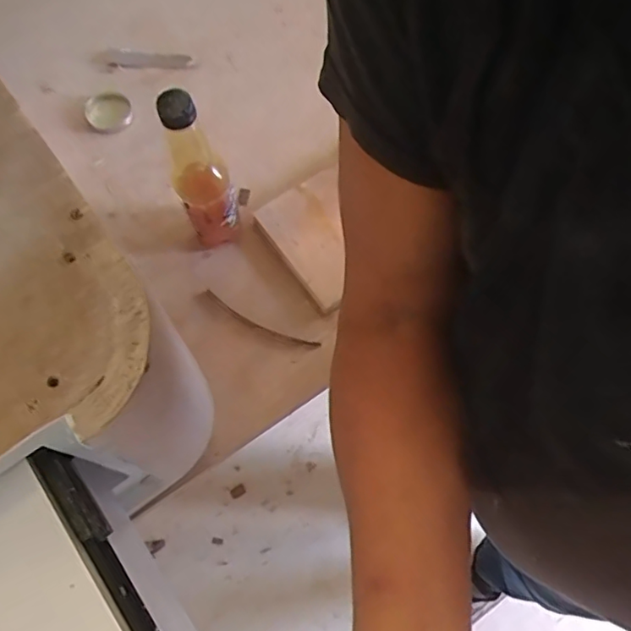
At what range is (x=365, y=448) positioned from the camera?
0.335m

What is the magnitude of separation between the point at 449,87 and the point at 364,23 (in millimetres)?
52

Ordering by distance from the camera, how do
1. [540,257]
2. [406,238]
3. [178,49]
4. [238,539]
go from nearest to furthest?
[540,257] < [406,238] < [178,49] < [238,539]

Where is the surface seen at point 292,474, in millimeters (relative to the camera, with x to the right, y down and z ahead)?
(-55, 374, 1356)

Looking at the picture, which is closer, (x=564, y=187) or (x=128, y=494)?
(x=564, y=187)

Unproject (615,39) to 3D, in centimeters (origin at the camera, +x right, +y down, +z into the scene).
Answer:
(8.5, -7.8, 16.3)

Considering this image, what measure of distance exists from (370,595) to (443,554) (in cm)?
4.7

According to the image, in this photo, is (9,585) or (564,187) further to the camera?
(9,585)

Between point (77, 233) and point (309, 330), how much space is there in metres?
0.289

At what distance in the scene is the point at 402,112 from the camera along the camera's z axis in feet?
0.800

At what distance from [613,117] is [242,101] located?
2.121ft

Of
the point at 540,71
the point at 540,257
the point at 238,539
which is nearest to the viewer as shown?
the point at 540,71

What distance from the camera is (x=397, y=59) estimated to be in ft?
0.760

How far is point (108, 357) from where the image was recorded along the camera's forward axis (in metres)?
0.337

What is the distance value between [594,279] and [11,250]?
0.327m

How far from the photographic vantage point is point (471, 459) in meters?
0.326

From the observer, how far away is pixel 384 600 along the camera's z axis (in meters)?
0.310

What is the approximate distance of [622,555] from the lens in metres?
0.273

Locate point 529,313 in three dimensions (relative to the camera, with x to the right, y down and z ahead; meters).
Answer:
(0.086, -0.001, 0.230)

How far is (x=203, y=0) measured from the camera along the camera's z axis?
2.600 feet

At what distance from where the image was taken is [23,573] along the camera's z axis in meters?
0.321
